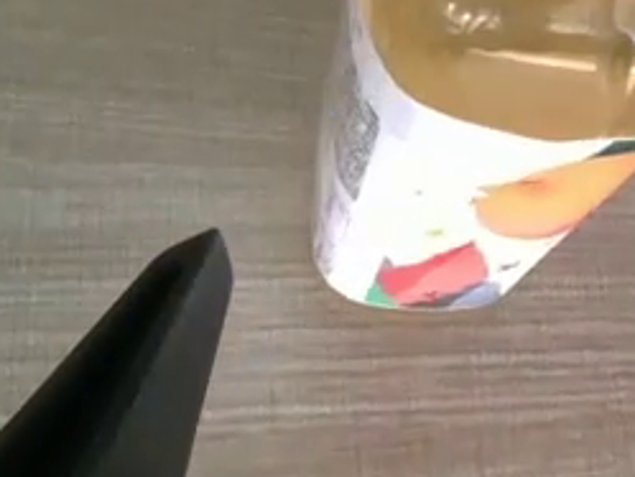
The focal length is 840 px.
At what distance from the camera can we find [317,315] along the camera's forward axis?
23.8cm

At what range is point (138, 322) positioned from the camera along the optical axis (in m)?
0.100

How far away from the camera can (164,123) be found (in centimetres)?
25.3

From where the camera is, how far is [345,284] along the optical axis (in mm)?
222

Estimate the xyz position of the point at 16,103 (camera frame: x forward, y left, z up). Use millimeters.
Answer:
(251, 81, 37)

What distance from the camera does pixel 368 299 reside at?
22.5 cm

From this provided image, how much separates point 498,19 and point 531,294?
14.5 centimetres

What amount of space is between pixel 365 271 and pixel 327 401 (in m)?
0.043

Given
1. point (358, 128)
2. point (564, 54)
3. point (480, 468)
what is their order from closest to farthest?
point (564, 54), point (358, 128), point (480, 468)

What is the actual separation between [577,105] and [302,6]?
167 millimetres

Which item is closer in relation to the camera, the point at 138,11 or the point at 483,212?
the point at 483,212

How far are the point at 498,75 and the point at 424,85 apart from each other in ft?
0.040

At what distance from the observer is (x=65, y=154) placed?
0.246 metres

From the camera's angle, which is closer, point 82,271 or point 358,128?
point 358,128

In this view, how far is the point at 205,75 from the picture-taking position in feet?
0.855

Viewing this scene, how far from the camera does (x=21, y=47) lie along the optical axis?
0.847ft

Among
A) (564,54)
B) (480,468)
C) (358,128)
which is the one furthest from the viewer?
(480,468)

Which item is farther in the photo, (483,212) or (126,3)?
(126,3)

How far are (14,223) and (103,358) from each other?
0.153 meters

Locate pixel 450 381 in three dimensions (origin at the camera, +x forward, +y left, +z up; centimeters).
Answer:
(23.3, -3.8, -4.1)

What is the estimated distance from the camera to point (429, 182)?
5.96 inches

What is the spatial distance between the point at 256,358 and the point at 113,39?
4.13 inches

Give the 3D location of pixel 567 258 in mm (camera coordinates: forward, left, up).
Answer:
(254, -79, -6)
